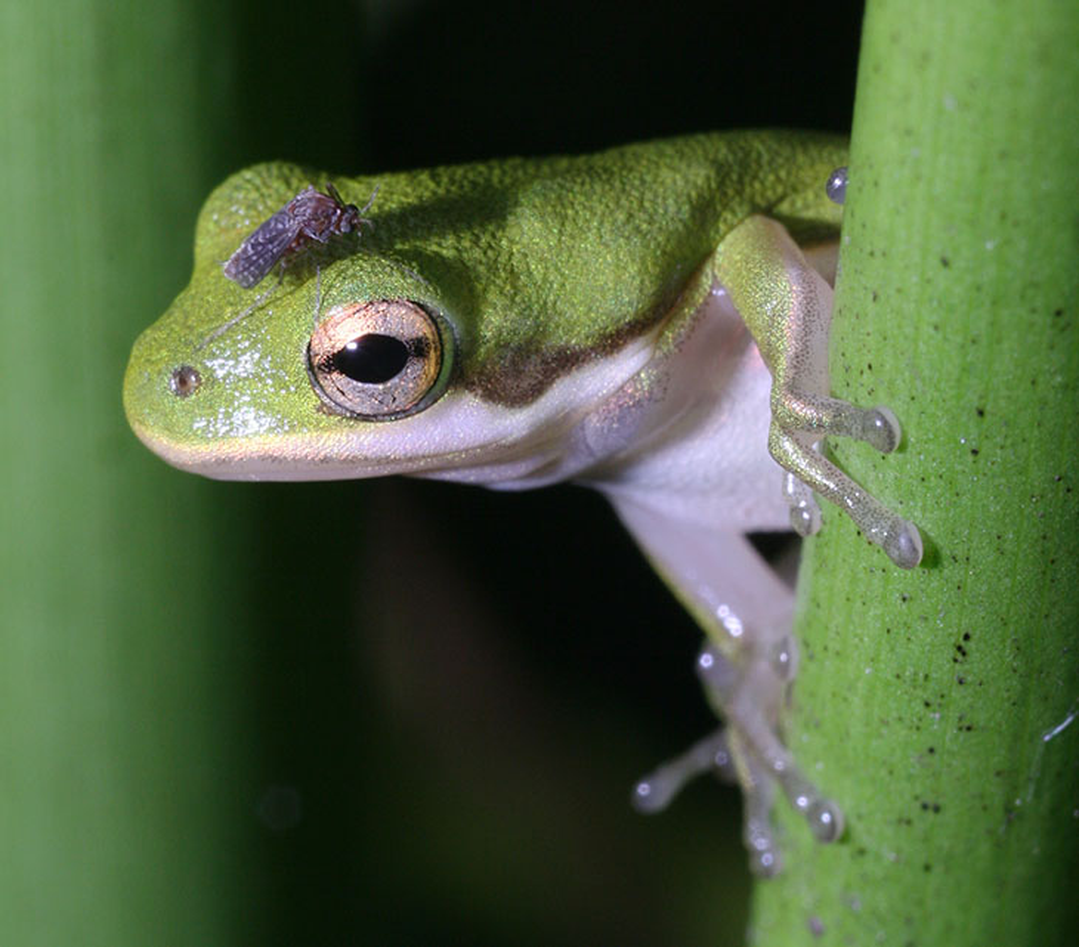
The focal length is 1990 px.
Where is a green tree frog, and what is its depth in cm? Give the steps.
Position in the image: (556, 380)
Opposite edges: (195, 244), (917, 534)
Size in the image = sqrt((917 - 195)^2 + (534 - 244)^2) = 778 px
Actual size: about 2.4 cm
Depth = focal length * actual size / size in the image = 1990 * 2.4 / 778 = 6.1 cm
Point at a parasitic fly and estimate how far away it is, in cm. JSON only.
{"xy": [294, 232], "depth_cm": 5.7}
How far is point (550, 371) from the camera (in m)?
0.061
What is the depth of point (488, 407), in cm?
6.0
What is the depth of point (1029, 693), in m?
0.049
